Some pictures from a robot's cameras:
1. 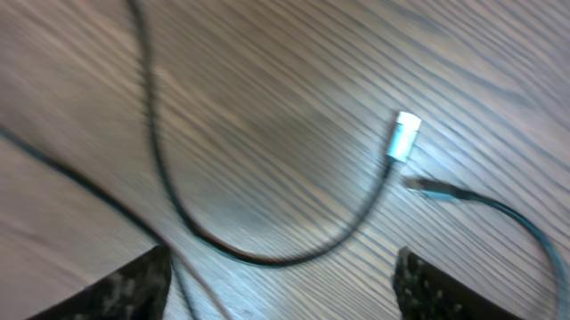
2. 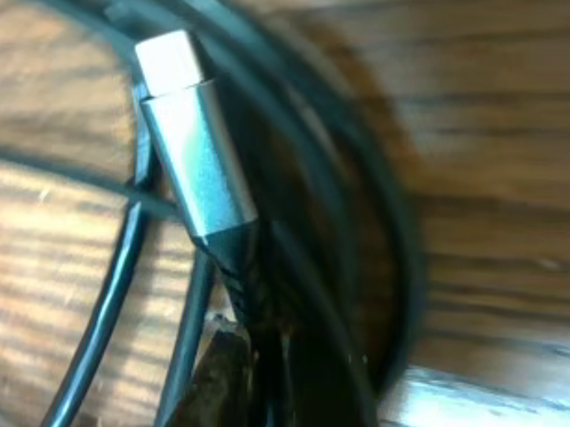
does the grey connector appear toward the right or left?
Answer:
left
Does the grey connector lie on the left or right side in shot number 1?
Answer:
right
